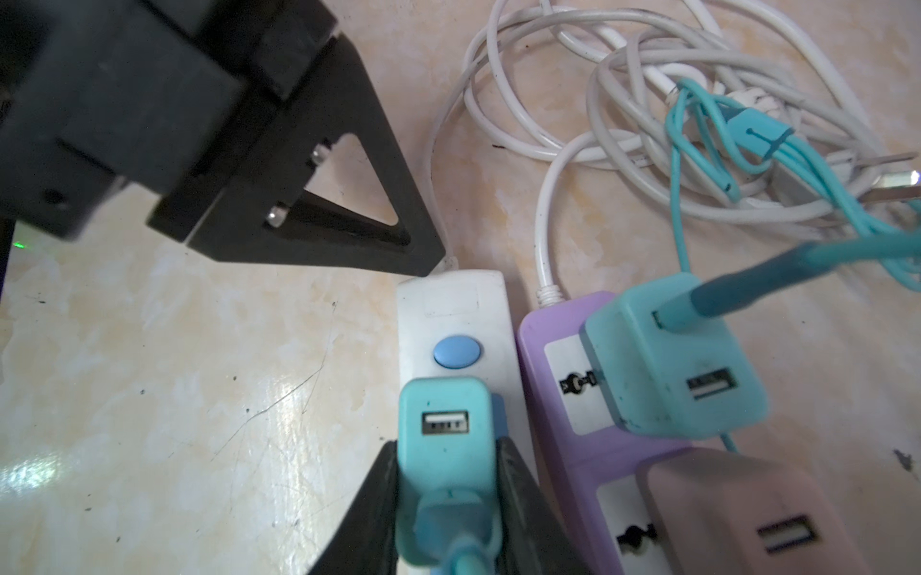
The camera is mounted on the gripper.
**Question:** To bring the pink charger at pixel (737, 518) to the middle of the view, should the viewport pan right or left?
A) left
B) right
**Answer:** B)

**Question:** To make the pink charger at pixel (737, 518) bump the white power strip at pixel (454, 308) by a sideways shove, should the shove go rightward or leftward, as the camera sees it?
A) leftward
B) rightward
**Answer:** A)

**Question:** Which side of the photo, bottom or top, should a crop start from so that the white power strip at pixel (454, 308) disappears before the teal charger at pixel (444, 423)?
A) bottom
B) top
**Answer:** B)

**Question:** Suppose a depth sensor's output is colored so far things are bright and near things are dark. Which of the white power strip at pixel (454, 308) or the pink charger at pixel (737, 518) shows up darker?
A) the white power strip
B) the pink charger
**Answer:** B)

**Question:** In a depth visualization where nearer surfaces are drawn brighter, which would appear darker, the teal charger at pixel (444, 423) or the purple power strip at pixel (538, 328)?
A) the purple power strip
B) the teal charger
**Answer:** A)

